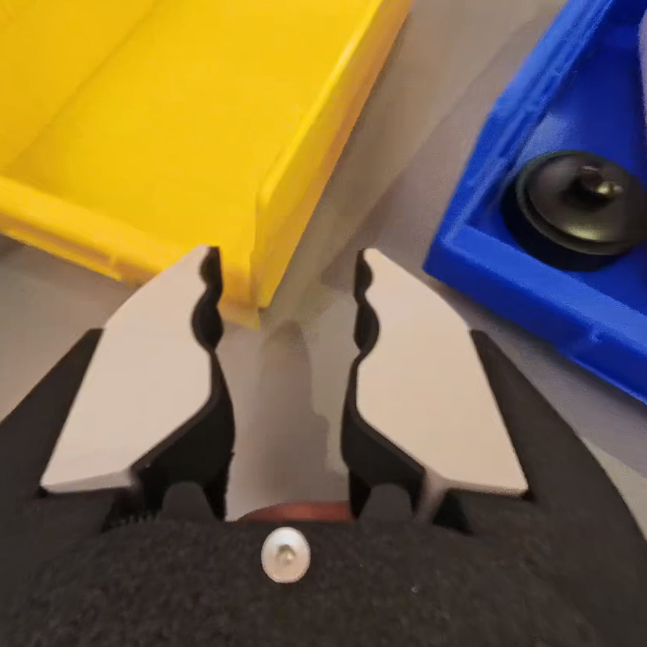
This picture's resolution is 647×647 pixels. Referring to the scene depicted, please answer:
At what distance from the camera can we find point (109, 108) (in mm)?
234

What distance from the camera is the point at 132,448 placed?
0.065m

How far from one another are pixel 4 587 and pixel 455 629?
5.4 cm

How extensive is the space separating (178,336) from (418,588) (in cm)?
6.3

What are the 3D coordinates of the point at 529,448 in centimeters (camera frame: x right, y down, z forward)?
(3.4, 2.0, 7.2)

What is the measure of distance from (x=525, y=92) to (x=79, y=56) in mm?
270

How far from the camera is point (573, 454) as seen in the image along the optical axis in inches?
2.85

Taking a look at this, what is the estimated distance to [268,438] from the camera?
17.7 centimetres

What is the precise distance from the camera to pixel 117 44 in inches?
9.87

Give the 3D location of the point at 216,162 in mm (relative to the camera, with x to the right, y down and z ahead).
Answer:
(-66, -99, 222)

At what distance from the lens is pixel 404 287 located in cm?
10.7

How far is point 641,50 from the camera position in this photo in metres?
0.233

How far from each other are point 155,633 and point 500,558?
0.042 meters

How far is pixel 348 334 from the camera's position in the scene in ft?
0.637

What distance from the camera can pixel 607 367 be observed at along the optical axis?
0.527ft

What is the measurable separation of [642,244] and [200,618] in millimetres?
259

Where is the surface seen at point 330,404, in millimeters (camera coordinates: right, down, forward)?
(1, 35, 183)
